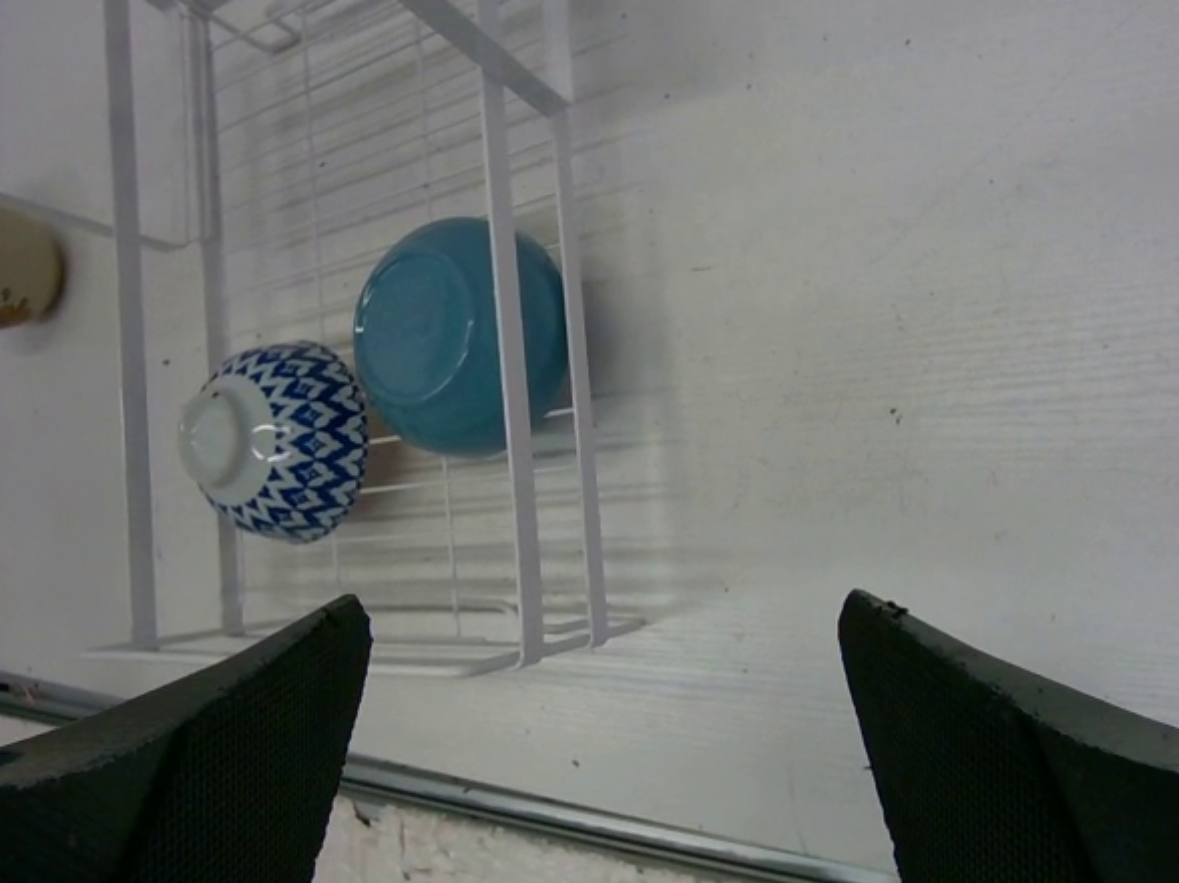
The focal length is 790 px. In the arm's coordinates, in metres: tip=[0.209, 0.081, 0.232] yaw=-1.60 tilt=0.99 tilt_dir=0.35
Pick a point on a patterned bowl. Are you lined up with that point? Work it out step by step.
Patterned bowl: at (272, 440)
Where the gripper would land if lowered straight down: (862, 544)
Gap right in the image ≈ -0.267 m
Gap up in the image ≈ 0.048 m
Image right, in the arm's axes = (cos(yaw), sin(yaw)) = (cos(-1.60), sin(-1.60)) = (-0.029, -1.000)
Image up, in the arm's axes = (-sin(yaw), cos(yaw)) = (1.000, -0.029)
Move = gap right × image right + gap up × image up = -0.267 × (-0.029, -1.000) + 0.048 × (1.000, -0.029) = (0.056, 0.266) m
Target = tip + move = (0.209, 0.081) + (0.056, 0.266) = (0.265, 0.347) m
Distance to move = √(0.056² + 0.266²) = 0.272 m
Lined up (within 0.02 m)? 0.272 ≥ 0.02, so no
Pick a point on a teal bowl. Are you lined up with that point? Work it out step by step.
Teal bowl: at (424, 312)
Where the gripper would land if lowered straight down: (862, 544)
Gap right in the image ≈ -0.165 m
Gap up in the image ≈ 0.099 m
Image right, in the arm's axes = (cos(yaw), sin(yaw)) = (cos(-1.60), sin(-1.60)) = (-0.029, -1.000)
Image up, in the arm's axes = (-sin(yaw), cos(yaw)) = (1.000, -0.029)
Move = gap right × image right + gap up × image up = -0.165 × (-0.029, -1.000) + 0.099 × (1.000, -0.029) = (0.104, 0.162) m
Target = tip + move = (0.209, 0.081) + (0.104, 0.162) = (0.313, 0.243) m
Distance to move = √(0.104² + 0.162²) = 0.193 m
Lined up (within 0.02 m)? 0.193 ≥ 0.02, so no
